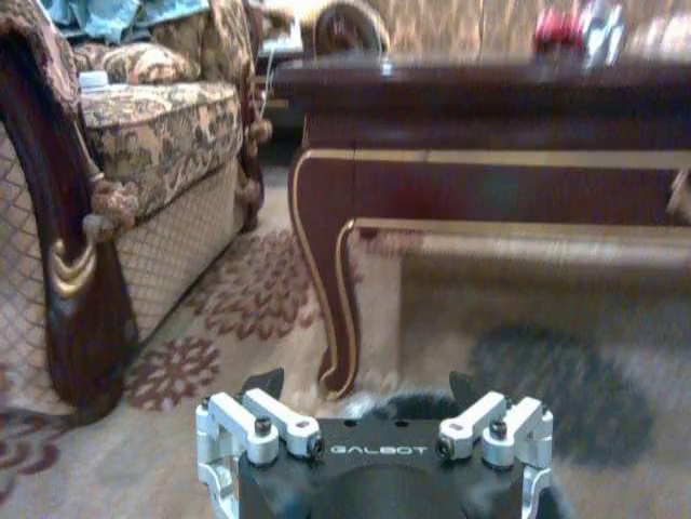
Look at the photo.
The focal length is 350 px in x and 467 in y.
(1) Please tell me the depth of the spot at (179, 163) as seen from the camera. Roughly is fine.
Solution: 86 centimeters
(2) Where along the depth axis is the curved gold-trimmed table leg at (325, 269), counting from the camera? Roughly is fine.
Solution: 68 centimeters
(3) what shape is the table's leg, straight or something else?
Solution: curved, S-like
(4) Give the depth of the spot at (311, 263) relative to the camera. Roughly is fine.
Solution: 67 centimeters
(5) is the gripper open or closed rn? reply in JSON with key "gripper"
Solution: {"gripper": "open"}
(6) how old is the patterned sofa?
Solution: can't tell from the photo
